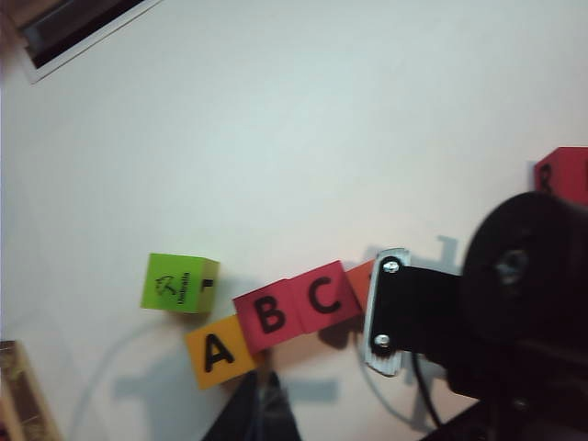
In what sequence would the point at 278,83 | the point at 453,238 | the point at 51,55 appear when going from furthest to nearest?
the point at 51,55, the point at 278,83, the point at 453,238

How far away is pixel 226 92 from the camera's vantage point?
1.527 feet

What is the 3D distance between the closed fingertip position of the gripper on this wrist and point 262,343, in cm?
27.3

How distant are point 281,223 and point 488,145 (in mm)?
223

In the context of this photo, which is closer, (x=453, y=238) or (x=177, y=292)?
(x=177, y=292)

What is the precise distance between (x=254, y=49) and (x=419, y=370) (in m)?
0.379

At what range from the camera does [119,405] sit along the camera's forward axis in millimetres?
411

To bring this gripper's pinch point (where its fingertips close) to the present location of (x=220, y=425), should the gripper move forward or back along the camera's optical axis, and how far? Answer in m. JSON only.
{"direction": "back", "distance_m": 0.018}

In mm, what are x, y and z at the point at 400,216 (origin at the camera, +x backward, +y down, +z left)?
(-418, -5, -98)

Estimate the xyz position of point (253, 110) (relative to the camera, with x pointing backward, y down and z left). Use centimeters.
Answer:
(-45.7, -12.2, 5.4)

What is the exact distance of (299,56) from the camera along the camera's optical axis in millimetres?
464

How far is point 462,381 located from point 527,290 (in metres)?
0.127

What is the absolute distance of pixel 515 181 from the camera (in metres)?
0.412

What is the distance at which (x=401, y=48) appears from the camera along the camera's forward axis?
1.482 feet

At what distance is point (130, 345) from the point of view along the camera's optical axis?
0.421 metres

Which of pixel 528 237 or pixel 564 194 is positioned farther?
pixel 564 194

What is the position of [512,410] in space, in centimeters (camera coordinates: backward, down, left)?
(-23.9, 10.8, -12.0)

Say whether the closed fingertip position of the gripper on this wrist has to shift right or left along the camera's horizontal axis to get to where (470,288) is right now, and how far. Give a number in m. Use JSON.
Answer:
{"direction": "right", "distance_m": 0.090}

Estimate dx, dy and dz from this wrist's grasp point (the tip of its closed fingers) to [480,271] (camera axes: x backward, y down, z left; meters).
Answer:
(-0.099, -0.015, -0.092)

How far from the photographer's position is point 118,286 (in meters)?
0.435

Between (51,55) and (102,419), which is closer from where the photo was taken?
(102,419)

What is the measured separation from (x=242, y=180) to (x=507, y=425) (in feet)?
1.038

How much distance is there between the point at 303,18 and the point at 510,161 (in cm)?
27.1

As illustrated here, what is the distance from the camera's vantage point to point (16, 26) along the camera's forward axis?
1.691 ft

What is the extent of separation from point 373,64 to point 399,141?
3.62 inches

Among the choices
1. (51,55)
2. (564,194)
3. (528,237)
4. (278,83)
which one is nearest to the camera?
(528,237)

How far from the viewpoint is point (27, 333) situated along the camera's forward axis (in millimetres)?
436
